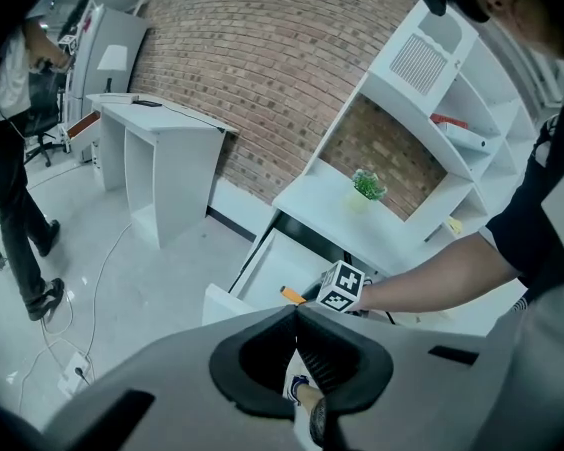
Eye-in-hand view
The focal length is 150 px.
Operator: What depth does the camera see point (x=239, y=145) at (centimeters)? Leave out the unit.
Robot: 97
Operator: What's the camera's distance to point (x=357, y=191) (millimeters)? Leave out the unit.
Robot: 620
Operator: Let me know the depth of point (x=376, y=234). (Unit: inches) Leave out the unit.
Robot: 22
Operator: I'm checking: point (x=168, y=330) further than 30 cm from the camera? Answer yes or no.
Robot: Yes
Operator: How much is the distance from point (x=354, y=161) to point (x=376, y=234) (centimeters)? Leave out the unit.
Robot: 50
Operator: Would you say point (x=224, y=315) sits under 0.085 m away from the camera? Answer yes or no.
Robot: No
